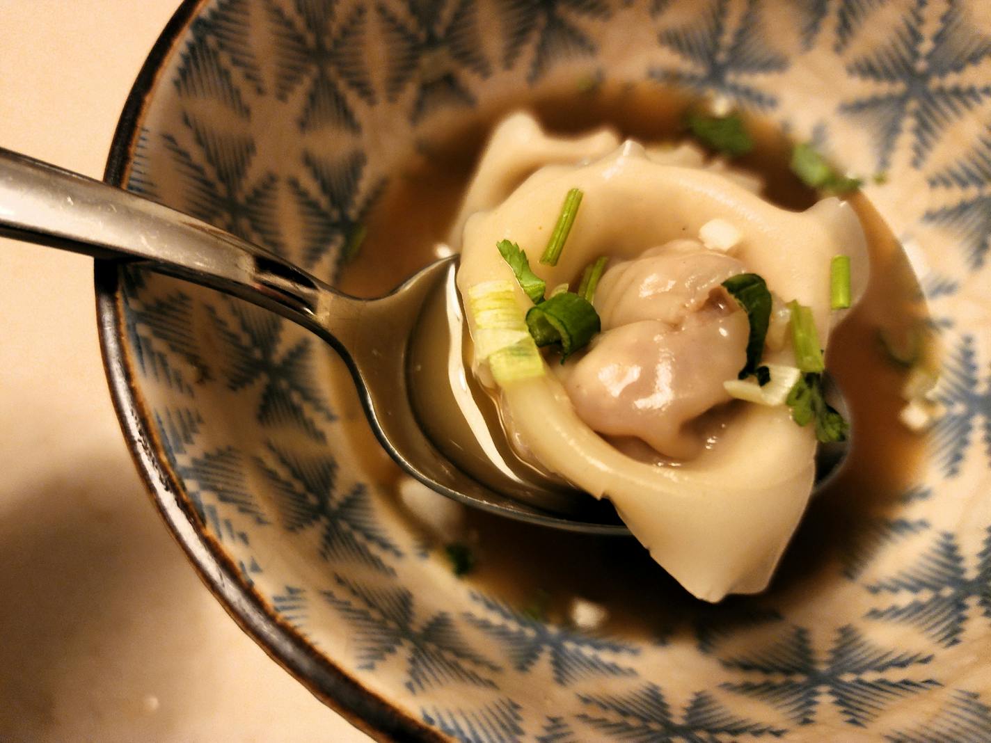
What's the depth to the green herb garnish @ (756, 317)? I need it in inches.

4.2 inches.

